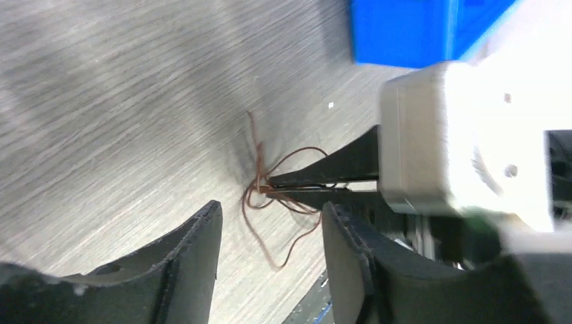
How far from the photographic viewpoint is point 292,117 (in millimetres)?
256

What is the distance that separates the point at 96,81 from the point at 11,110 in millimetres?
35

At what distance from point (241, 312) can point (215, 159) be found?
15.0cm

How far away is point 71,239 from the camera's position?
157 millimetres

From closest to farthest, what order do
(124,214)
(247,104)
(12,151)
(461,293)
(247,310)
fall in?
(461,293), (12,151), (124,214), (247,104), (247,310)

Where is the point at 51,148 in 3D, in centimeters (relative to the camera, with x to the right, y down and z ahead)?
(-10.5, -0.6, 14.1)

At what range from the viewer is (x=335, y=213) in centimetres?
12.3

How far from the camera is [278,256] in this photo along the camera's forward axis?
0.296 meters

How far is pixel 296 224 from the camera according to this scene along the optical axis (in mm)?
302

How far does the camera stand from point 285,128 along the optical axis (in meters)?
0.253

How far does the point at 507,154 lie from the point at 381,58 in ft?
0.682

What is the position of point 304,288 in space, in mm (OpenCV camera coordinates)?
(20, 139, 350)

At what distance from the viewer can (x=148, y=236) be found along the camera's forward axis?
18.9 centimetres

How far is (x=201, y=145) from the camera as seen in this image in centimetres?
20.0

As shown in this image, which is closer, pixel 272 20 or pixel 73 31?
pixel 73 31

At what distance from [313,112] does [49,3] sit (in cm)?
19.1

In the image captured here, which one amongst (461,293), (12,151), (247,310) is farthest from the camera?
(247,310)

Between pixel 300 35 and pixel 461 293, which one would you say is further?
pixel 300 35

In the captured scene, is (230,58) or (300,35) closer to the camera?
(230,58)

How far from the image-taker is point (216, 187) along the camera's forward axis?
21.8 centimetres

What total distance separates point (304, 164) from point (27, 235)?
0.655 ft

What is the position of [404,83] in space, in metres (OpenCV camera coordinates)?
(0.035, -0.023, 0.094)

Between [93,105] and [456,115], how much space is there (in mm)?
150
